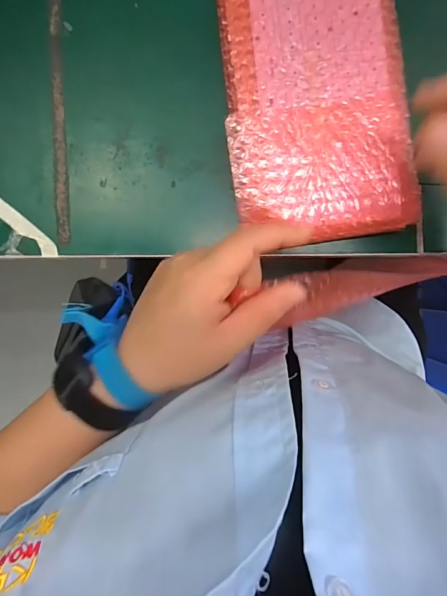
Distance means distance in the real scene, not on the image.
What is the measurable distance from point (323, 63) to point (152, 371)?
24.1 centimetres

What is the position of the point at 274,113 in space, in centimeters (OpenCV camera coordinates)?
(3.7, -13.0, 24.8)

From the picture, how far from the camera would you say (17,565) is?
16.8cm

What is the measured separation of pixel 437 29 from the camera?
0.851 feet

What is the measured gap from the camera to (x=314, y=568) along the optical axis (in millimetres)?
145

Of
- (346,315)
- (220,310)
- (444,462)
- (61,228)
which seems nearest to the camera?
(444,462)

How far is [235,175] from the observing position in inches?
9.94

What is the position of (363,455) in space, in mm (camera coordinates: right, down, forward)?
(66, 72, 173)

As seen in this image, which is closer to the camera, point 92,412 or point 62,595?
point 62,595

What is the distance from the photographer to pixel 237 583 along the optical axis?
0.412ft

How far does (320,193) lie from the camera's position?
254 millimetres

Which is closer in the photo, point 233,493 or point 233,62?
point 233,493

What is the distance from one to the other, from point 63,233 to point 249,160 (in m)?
0.15

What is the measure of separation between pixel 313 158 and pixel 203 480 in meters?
0.21

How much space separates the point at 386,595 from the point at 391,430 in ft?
0.21

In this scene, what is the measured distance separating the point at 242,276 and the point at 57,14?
25.8 centimetres

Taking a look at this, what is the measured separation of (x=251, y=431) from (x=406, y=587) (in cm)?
8.0

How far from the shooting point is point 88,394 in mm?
236

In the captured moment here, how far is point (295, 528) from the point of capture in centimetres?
15.5

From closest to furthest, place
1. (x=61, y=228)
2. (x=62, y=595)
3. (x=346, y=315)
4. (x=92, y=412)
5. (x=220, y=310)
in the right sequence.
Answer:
(x=62, y=595), (x=220, y=310), (x=92, y=412), (x=61, y=228), (x=346, y=315)

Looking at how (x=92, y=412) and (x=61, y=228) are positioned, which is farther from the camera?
(x=61, y=228)

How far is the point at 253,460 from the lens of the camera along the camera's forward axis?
0.561ft

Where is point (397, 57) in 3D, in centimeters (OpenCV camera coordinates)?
(12.6, -17.3, 24.5)
